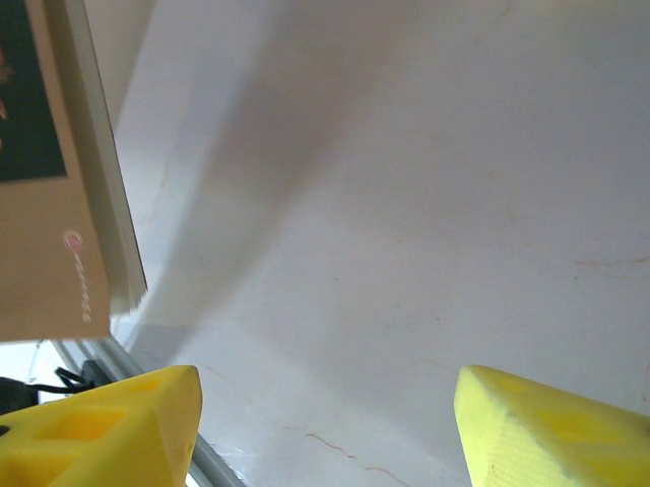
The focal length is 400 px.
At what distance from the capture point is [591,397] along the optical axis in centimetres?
17.0

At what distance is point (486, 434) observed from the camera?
7.8cm

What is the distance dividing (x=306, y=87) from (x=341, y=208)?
119 mm

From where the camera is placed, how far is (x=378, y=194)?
26.2 cm

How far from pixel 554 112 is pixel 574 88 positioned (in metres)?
0.013

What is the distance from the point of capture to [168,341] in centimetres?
39.6

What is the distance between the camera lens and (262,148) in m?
0.353

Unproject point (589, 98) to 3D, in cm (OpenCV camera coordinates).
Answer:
(12.9, -7.0, 19.1)

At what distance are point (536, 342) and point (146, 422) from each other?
17.8 cm

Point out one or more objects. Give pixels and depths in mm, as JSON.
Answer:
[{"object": "brown book", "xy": [45, 224], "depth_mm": 153}]

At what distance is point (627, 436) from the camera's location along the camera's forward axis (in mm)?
62

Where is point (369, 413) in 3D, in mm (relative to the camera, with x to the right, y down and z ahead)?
(28, 101, 237)

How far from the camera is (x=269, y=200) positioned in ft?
1.094

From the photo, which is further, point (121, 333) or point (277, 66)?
point (121, 333)

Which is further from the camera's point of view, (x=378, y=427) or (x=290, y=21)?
(x=290, y=21)

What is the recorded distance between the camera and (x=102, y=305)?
0.510 ft

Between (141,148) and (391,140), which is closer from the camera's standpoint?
(391,140)

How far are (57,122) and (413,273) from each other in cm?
18.6
